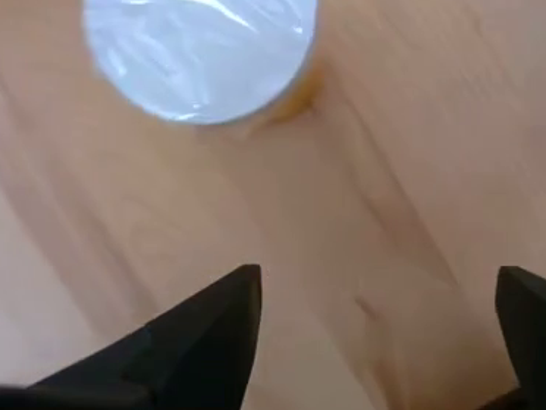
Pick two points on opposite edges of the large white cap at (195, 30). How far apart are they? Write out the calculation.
Physical size: about 4.3 cm
Edge pixels: (85, 30), (313, 30)
Size in pixels = 313 - 85 = 228 px
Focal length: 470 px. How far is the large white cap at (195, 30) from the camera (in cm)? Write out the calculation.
Distance = focal length * physical size / size in pixels = 470 * 4.3 / 228 = 8.9 cm
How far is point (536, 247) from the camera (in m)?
0.156
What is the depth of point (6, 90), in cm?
15.6
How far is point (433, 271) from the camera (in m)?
0.159
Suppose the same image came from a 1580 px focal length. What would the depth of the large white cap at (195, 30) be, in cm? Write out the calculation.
Distance = focal length * physical size / size in pixels = 1580 * 4.3 / 228 = 29.8 cm
